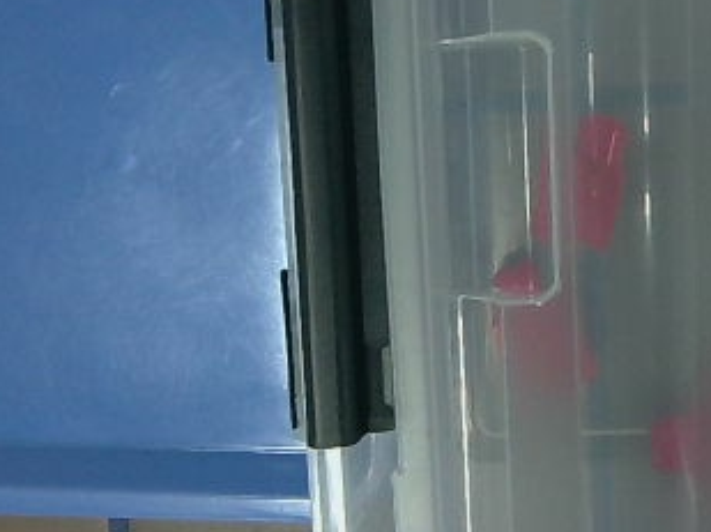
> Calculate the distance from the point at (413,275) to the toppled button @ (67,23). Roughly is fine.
not in view
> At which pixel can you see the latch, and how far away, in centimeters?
(332,162), 33 cm
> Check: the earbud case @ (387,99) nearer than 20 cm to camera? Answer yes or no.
no earbud case in view
